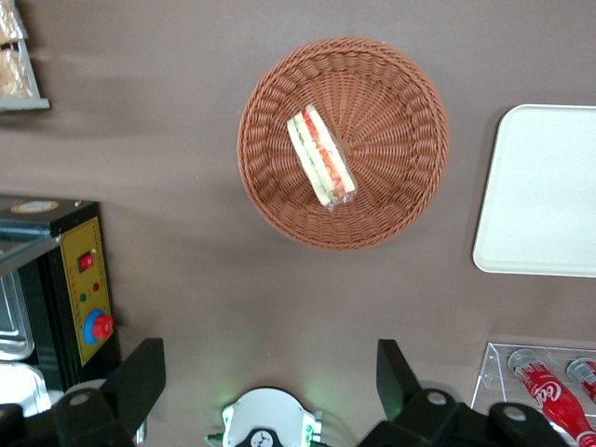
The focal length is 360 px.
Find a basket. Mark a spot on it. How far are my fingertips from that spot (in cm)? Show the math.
Where the fingertips would meet: pixel (273, 344), depth ≈ 16.3 cm
Basket: pixel (375, 100), depth ≈ 51.6 cm
Ahead = object depth − fingertip depth = 51.6 − 16.3 = 35.3 cm
Right of the fingertips ≈ 12.0 cm
Down from the fingertips ≈ -23.6 cm
Straight-line distance = √(ahead² + right² + down²) = √(35.3² + 12.0² + (-23.6)²) = 44.1 cm
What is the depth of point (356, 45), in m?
0.45
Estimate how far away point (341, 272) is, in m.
0.62
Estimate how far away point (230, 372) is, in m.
0.71
